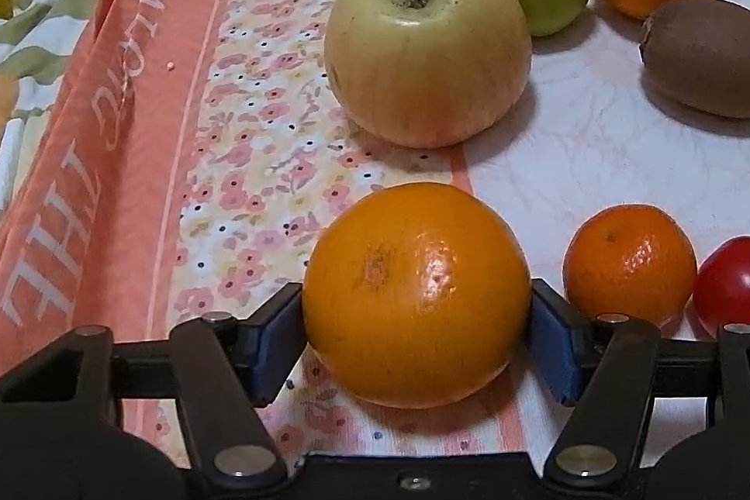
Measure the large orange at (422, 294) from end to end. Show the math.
Actual span ≈ 5.4 cm
Endpoints: (303, 308), (530, 283)
Apparent span = √((530 - 303)² + (308 - 283)²) = 228 px
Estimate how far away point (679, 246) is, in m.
0.14
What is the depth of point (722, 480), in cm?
5.3
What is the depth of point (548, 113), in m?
0.21
